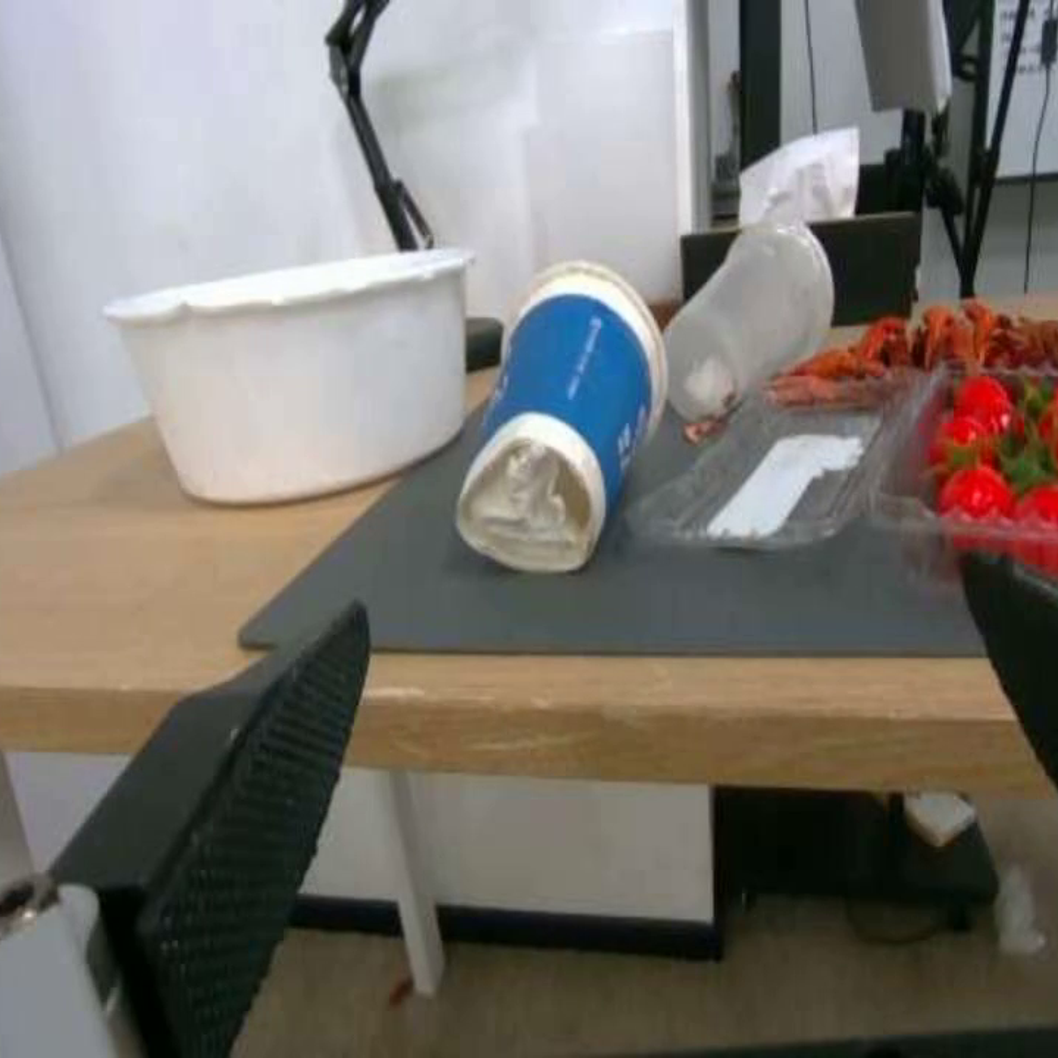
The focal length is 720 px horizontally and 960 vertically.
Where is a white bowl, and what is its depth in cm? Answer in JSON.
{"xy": [294, 384], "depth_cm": 40.0}
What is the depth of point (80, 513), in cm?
46.5
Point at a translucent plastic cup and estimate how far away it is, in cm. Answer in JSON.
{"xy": [760, 313], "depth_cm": 50.1}
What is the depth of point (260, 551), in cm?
37.5
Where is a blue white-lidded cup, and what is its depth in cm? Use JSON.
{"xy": [579, 394], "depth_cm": 31.3}
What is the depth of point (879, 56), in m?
1.419
